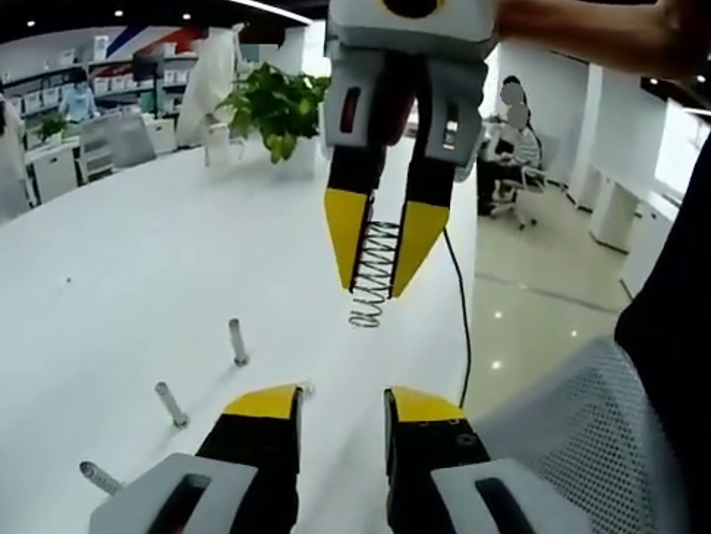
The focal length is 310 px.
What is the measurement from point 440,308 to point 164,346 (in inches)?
14.06

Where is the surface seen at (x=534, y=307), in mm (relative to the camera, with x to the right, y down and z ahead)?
(1152, 275, 1754)

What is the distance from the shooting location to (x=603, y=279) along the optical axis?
209.1 cm

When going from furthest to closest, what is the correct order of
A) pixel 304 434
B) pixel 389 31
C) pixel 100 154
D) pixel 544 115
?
pixel 544 115 → pixel 100 154 → pixel 304 434 → pixel 389 31

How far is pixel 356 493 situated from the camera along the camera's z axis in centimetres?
20.1

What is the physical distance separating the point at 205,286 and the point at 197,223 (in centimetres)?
22.7

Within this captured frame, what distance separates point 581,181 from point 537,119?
139.3cm

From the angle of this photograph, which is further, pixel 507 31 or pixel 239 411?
pixel 507 31

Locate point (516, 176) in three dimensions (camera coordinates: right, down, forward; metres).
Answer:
(1.613, -0.872, 2.693)

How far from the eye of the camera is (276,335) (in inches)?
13.69

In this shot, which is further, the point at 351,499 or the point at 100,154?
the point at 100,154

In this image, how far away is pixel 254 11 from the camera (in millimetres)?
4223

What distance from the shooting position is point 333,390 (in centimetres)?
29.1

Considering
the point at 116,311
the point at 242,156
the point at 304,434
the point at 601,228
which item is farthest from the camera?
the point at 601,228

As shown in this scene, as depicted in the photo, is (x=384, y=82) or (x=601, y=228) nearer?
(x=384, y=82)

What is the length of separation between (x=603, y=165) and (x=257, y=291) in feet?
15.376

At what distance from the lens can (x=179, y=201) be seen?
2.159 ft

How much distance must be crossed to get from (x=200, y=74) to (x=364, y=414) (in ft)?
5.509

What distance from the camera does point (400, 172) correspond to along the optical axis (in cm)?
102.2

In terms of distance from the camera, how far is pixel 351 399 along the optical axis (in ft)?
0.930

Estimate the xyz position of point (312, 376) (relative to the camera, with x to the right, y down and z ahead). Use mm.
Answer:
(-43, 113, 304)

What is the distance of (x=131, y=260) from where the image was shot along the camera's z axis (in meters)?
0.431

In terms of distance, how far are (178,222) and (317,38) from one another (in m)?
6.014
